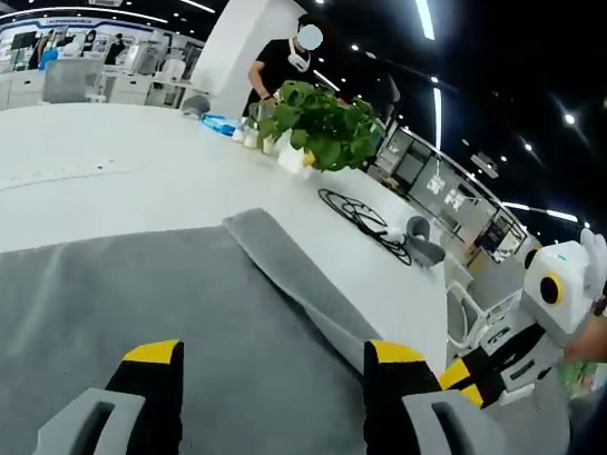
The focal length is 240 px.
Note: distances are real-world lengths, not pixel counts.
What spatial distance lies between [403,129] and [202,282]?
240.48 inches

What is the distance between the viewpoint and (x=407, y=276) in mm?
487

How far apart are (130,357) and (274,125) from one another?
667 mm

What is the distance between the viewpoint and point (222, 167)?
1.613 ft

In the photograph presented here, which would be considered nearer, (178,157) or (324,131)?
(178,157)

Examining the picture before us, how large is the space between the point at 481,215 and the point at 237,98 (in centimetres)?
575.3

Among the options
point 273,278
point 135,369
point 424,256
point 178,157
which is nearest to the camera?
point 135,369

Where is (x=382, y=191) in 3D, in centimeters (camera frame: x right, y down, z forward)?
(47.6, -21.5, 135.8)

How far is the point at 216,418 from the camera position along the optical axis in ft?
0.369

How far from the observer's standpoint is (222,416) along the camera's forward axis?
4.55 inches

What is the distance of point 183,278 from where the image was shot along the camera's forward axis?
0.669 feet

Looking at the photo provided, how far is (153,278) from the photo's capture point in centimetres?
18.4

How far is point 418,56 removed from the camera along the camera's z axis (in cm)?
306.3

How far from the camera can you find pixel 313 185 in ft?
2.323

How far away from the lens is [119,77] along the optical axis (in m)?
1.516

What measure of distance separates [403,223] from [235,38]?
140.37 inches

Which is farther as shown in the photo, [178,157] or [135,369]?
[178,157]

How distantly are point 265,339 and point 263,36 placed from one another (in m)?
4.013

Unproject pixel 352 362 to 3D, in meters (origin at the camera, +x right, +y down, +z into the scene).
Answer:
(0.053, 0.139, 0.214)

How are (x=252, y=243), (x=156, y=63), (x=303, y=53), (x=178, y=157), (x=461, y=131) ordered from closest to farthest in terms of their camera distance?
1. (x=252, y=243)
2. (x=178, y=157)
3. (x=303, y=53)
4. (x=156, y=63)
5. (x=461, y=131)

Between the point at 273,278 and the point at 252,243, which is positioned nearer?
the point at 273,278

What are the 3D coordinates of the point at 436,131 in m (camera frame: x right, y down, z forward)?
(3.049, -2.195, 4.471)

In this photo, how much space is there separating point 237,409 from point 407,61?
5.116 metres
